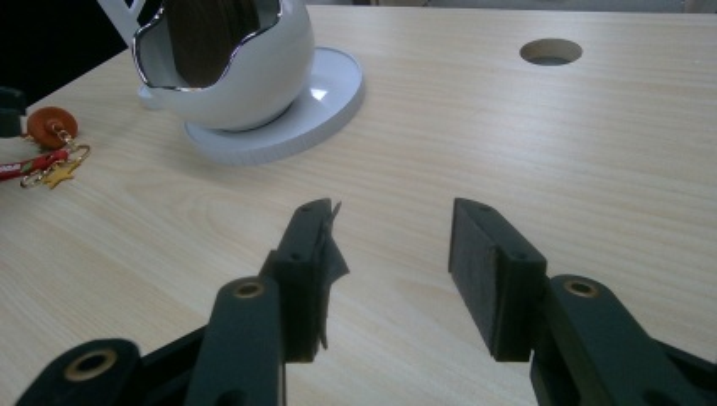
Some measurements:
The distance from the camera to the point at (109, 159) is thirty-four centimetres.
The point at (109, 159) lies at a distance from the point at (420, 65) of about thirty centimetres.
Seen from the camera, the point at (146, 29) lies at a depth of twenty-seven centimetres.
Of the point at (611, 65) and the point at (602, 257), the shallower in depth is the point at (602, 257).
From the viewpoint of this photo, the point at (420, 65) is thirty-three centimetres away.
The distance from the camera to the point at (246, 315) is six centimetres.
Looking through the camera, the point at (195, 212) is about twenty-six centimetres away.
The point at (611, 65) and the point at (146, 29) are thirty-five centimetres apart.
